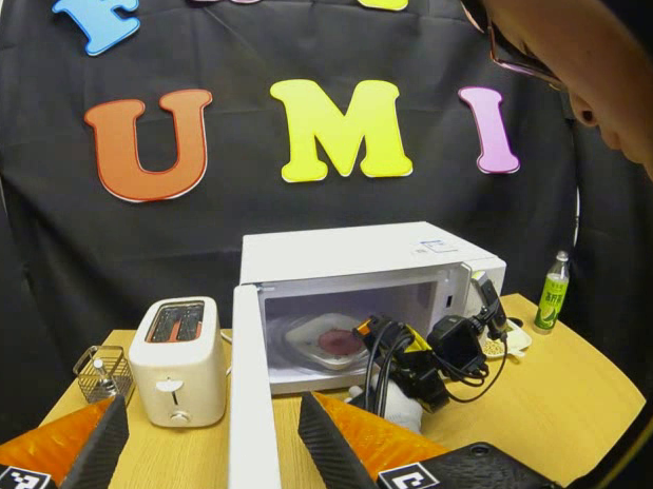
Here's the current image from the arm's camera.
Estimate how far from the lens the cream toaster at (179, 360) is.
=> Looks like 36.0 cm.
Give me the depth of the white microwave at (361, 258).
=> Somewhere near 48.4 cm.
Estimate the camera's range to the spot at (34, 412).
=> Roughly 52.2 cm from the viewpoint.
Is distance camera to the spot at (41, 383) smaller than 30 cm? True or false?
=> false
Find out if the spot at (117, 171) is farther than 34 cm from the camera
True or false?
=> true
